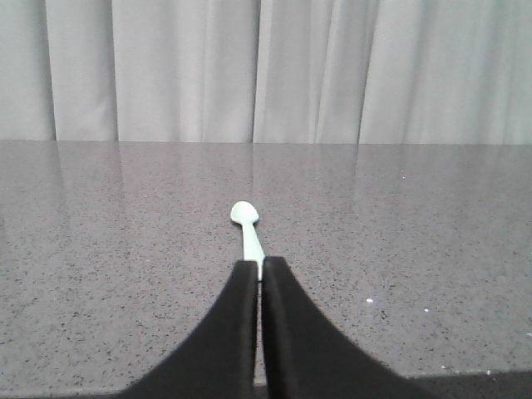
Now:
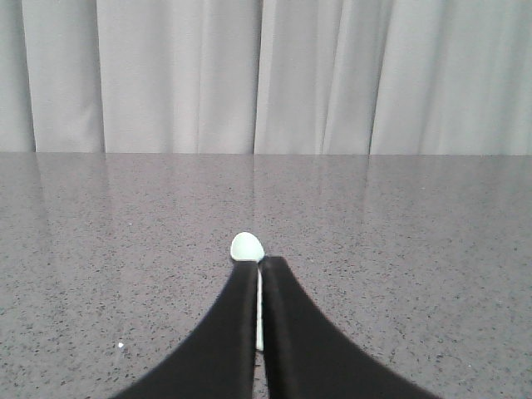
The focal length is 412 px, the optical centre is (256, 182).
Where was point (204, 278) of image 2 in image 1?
[209, 234]
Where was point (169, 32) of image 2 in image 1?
[177, 32]
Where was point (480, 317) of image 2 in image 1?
[431, 262]
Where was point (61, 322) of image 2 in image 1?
[96, 262]
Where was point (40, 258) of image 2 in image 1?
[72, 220]
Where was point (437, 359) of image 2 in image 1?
[391, 287]
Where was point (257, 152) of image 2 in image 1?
[255, 141]
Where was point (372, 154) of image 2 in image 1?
[361, 143]
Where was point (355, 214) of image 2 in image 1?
[339, 191]
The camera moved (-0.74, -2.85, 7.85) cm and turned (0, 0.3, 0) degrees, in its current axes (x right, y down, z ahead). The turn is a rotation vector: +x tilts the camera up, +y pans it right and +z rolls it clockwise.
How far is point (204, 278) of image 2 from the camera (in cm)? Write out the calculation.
Match in image 1: (209, 234)
Lens distortion: small
Corrected for the turn = (209, 234) rotated by (0, -0.3, 0) degrees = (207, 234)
Shift in y = 234 − 278 = -44 px
Pixels from centre = 234 − 182 = 52 px
Depth = (focal length × move down − pixels from centre × move ahead) ÷ shift = (412 × (-2.85) − 52 × 7.85) ÷ (-44) = (-1174.2 − 408.2) ÷ (-44) = -1582.4 ÷ (-44) = 36.0 cm
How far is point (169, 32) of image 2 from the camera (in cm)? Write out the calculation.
Match in image 1: (177, 32)
Lens distortion: small
Corrected for the turn = (177, 32) rotated by (0, -0.3, 0) degrees = (175, 32)
Shift in x = 175 − 169 = 6 px, too small to triangulate
Depth by eye ≈ 71.7 cm
